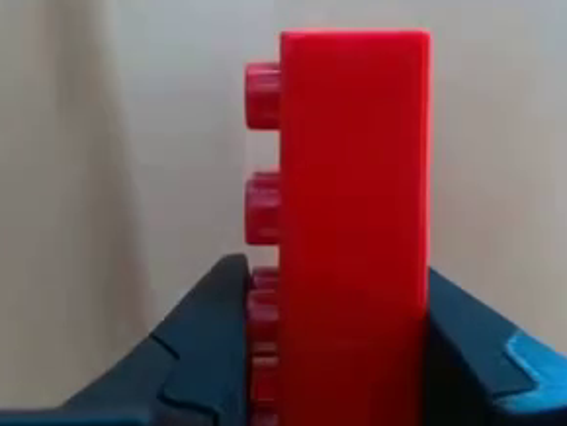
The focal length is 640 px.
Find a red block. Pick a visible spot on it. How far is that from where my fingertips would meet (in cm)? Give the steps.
Where the fingertips would meet: pixel (315, 282), depth: about 10.9 cm
Red block: pixel (352, 194), depth: about 8.0 cm
Forward = object depth - fingertip depth = 8.0 - 10.9 = -2.9 cm
Right of the fingertips: about 0.2 cm
Down from the fingertips: about -1.6 cm
Total distance = sqrt(forward^2 + right^2 + down^2) = sqrt((-2.9)^2 + 0.2^2 + (-1.6)^2) = 3.3 cm
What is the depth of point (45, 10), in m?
0.13
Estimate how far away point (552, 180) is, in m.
0.12
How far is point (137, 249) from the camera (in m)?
0.13
